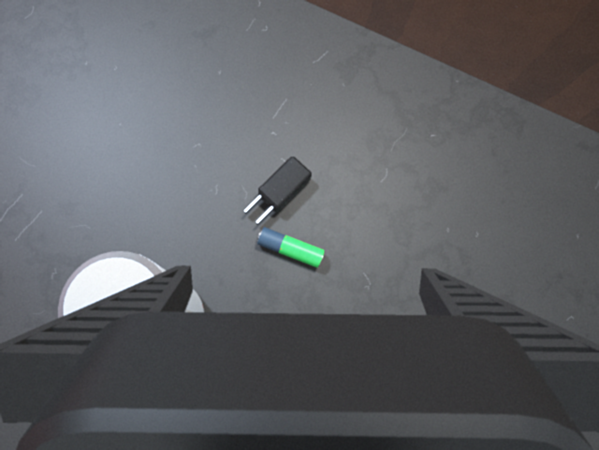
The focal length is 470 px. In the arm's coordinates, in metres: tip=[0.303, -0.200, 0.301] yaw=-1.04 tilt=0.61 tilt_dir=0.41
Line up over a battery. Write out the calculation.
Battery: pixel (290, 247)
Going straight down, the gripper lands at: (281, 310)
Error right in the picture ≈ 0.005 m
Error up in the picture ≈ 0.047 m
Picture right, in the arm's axes = (cos(yaw), sin(yaw)) = (cos(-1.04), sin(-1.04)) = (0.506, -0.862)
Picture up, in the arm's axes = (-sin(yaw), cos(yaw)) = (0.862, 0.506)
Move = error right · picture right + error up · picture up = 0.005 · (0.506, -0.862) + 0.047 · (0.862, 0.506) = (0.043, 0.019) m
Target = tip + move = (0.303, -0.200) + (0.043, 0.019) = (0.346, -0.181) m
Distance to move = √(0.043² + 0.019²) = 0.047 m
Already lined up (within 0.02 m)? 0.047 ≥ 0.02, so no
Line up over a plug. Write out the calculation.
Plug: pixel (282, 186)
Going straight down, the gripper lands at: (281, 310)
Error right in the picture ≈ -0.002 m
Error up in the picture ≈ 0.094 m
Picture right, in the arm's axes = (cos(yaw), sin(yaw)) = (cos(-1.04), sin(-1.04)) = (0.506, -0.862)
Picture up, in the arm's axes = (-sin(yaw), cos(yaw)) = (0.862, 0.506)
Move = error right · picture right + error up · picture up = -0.002 · (0.506, -0.862) + 0.094 · (0.862, 0.506) = (0.080, 0.049) m
Target = tip + move = (0.303, -0.200) + (0.080, 0.049) = (0.383, -0.151) m
Distance to move = √(0.080² + 0.049²) = 0.094 m
Already lined up (within 0.02 m)? 0.094 ≥ 0.02, so no
